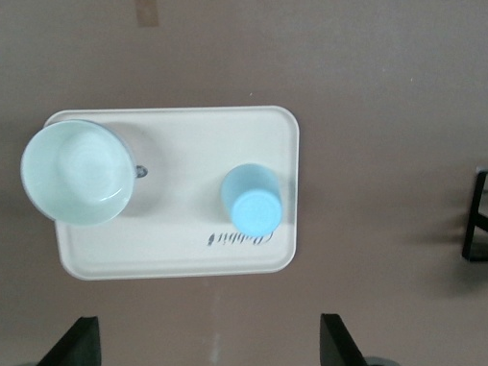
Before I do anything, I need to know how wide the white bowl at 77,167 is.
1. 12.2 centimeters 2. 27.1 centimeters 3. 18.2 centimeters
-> 1
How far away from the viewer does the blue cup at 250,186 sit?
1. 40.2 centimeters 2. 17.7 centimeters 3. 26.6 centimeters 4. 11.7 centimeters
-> 1
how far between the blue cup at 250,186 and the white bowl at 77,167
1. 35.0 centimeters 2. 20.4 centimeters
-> 2
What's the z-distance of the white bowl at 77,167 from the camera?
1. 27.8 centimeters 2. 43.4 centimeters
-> 2
